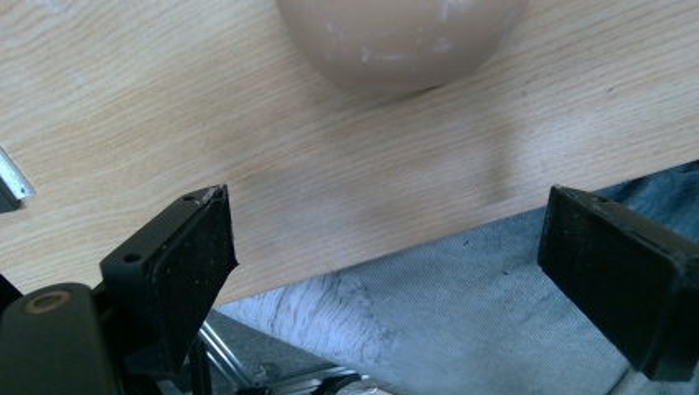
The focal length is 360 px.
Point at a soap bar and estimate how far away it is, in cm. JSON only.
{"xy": [386, 45], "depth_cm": 7.0}
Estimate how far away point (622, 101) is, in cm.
9.7
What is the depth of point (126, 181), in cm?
11.6
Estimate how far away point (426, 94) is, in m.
0.099
